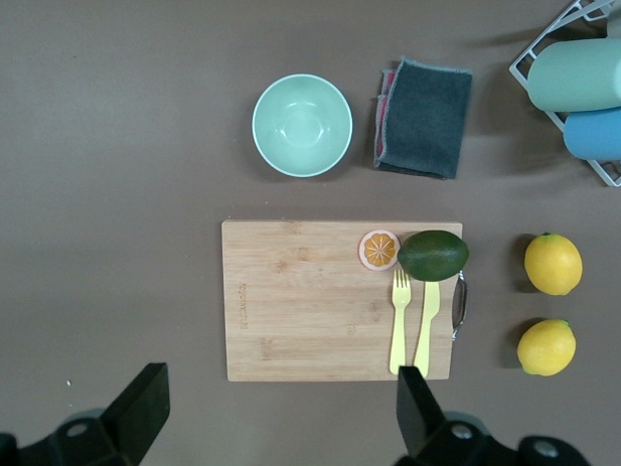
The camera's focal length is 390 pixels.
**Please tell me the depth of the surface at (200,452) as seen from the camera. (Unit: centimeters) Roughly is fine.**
61 cm.

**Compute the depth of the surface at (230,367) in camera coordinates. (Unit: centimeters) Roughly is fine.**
57 cm.

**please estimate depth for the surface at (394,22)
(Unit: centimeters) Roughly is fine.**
50 cm.

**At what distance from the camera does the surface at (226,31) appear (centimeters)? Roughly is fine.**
50 cm.

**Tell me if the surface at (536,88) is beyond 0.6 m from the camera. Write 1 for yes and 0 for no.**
0

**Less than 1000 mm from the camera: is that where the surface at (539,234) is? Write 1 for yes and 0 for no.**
1

